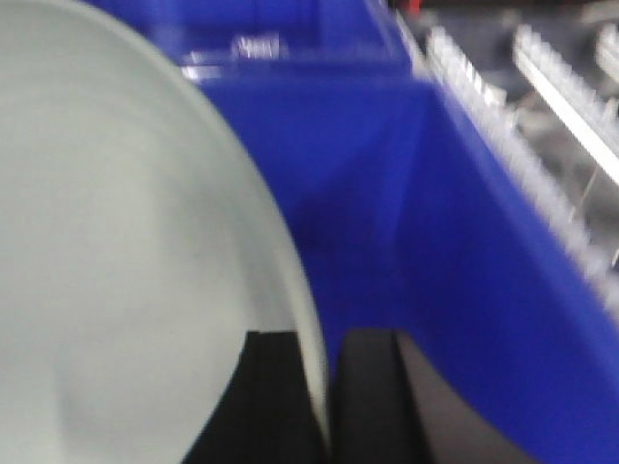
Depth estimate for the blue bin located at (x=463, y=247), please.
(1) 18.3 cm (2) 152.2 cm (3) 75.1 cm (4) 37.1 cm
4
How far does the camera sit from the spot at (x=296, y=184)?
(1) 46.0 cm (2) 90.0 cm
1
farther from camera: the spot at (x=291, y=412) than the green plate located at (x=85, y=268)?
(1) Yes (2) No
2
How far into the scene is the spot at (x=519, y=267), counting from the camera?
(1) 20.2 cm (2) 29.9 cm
2
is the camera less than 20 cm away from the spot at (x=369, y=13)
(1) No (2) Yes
1
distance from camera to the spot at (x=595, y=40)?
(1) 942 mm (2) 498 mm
1
